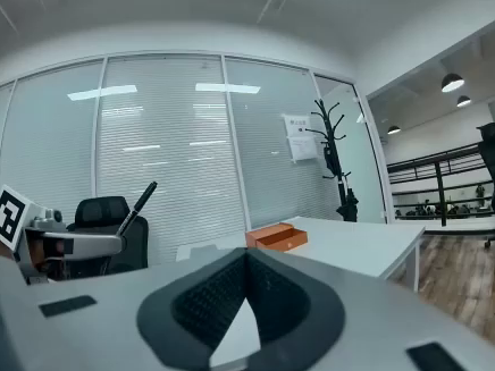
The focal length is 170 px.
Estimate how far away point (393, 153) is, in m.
3.641
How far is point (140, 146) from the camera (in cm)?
115.6
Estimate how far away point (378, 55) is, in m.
1.882
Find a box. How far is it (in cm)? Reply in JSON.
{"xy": [282, 242], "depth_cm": 73.1}
